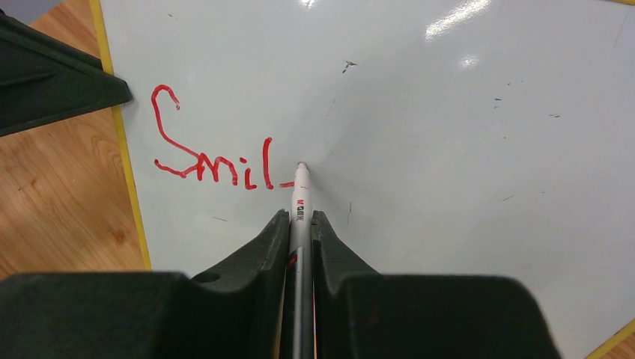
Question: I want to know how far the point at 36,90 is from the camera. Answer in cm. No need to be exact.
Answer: 17 cm, roughly.

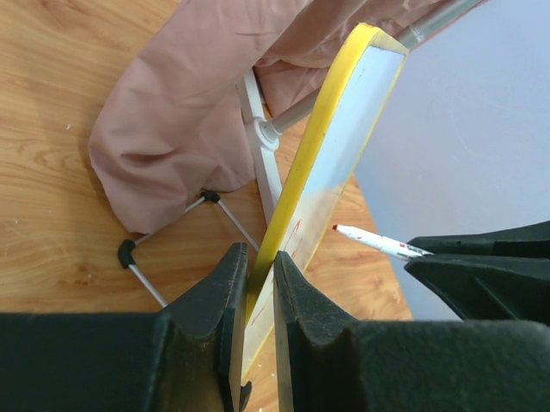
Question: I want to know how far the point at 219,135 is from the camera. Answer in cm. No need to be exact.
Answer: 45 cm, roughly.

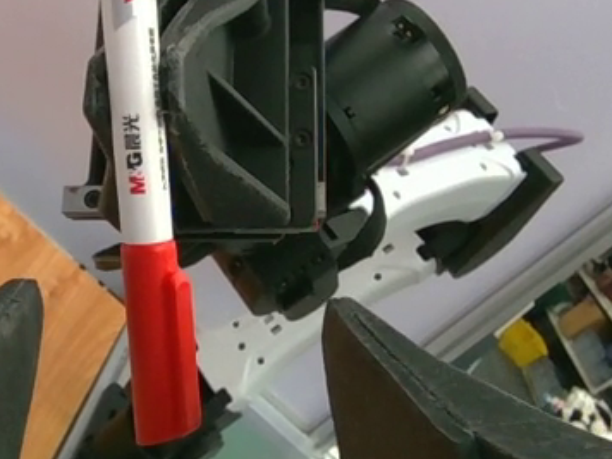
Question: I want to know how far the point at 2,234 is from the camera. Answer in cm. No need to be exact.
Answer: 75 cm, roughly.

